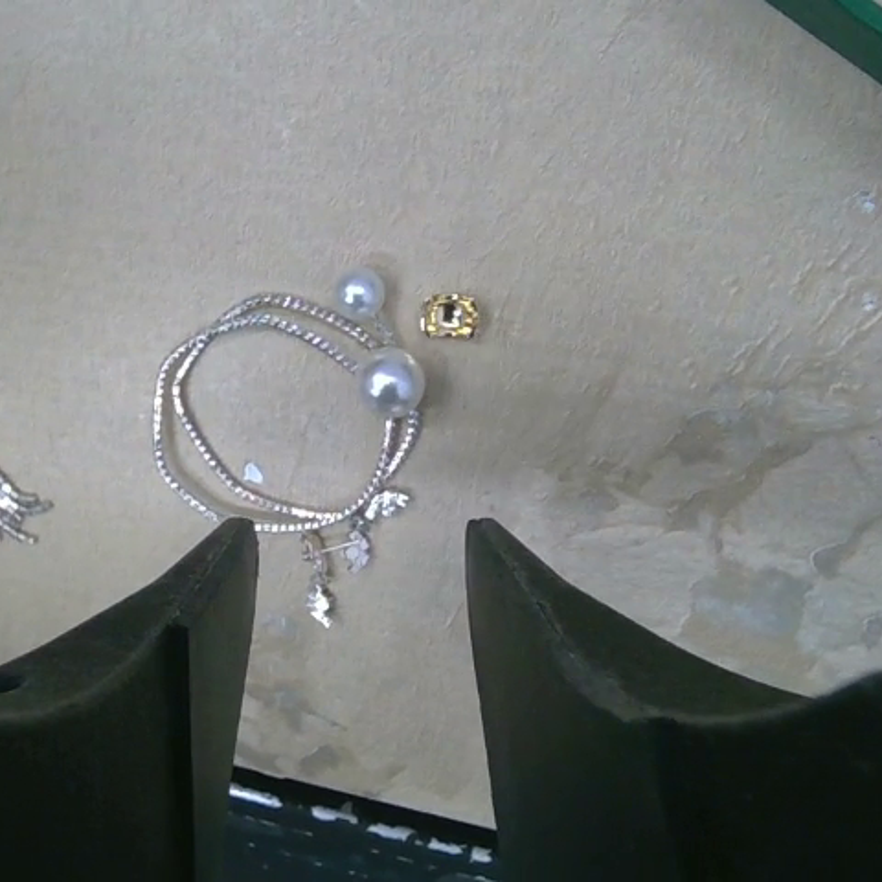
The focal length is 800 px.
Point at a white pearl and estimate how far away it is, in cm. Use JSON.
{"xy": [388, 372], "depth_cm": 18.2}
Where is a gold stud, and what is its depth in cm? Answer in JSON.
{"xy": [452, 316], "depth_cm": 17.5}
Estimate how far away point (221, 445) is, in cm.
20.1
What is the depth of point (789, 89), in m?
0.15
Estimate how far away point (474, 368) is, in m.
0.18
